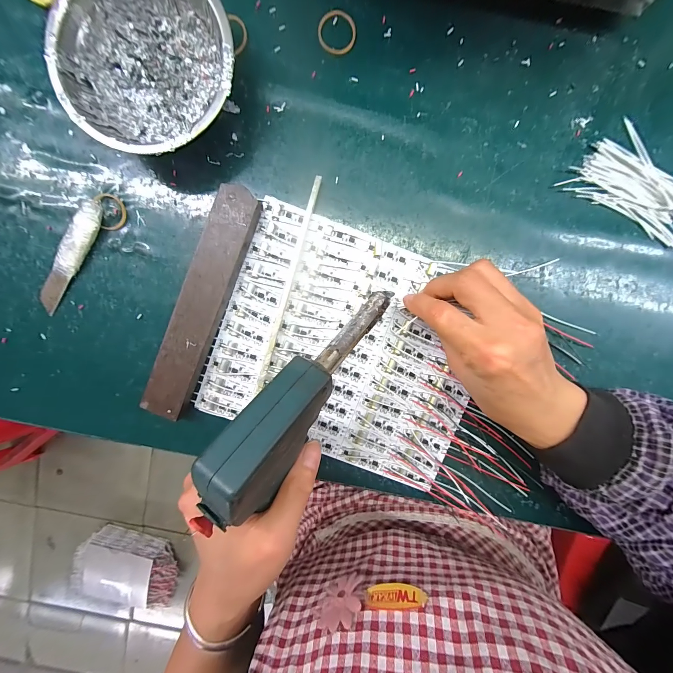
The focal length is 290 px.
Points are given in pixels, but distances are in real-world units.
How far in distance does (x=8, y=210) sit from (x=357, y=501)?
437 mm

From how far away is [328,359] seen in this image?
181 millimetres

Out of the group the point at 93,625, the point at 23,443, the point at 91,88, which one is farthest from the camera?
the point at 93,625

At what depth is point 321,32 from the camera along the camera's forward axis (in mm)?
230

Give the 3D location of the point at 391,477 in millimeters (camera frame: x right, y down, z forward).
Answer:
(51, 131, 271)

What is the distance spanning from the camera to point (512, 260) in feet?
0.83

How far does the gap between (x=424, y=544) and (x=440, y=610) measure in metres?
0.07

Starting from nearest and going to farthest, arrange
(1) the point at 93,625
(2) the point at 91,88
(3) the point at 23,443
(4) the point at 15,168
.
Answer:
(2) the point at 91,88 < (4) the point at 15,168 < (3) the point at 23,443 < (1) the point at 93,625

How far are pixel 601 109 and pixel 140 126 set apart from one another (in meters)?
0.37

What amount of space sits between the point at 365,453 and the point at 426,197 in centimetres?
23.2

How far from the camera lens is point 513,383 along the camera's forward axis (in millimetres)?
182

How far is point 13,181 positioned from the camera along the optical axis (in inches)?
9.52

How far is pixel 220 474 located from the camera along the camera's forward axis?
12.9cm

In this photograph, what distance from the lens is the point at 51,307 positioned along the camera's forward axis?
25.8 centimetres

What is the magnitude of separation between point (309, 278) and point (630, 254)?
278mm

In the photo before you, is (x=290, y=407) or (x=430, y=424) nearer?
(x=290, y=407)

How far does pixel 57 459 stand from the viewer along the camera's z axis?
3.811 ft

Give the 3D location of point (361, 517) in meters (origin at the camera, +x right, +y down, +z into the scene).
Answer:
(0.030, 0.211, 0.339)

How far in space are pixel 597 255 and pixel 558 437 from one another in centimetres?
16.6

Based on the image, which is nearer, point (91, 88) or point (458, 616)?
point (458, 616)

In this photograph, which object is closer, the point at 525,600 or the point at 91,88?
the point at 525,600

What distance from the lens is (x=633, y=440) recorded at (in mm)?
194

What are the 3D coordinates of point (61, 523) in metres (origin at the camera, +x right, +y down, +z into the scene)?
(-1.188, 0.805, 1.257)
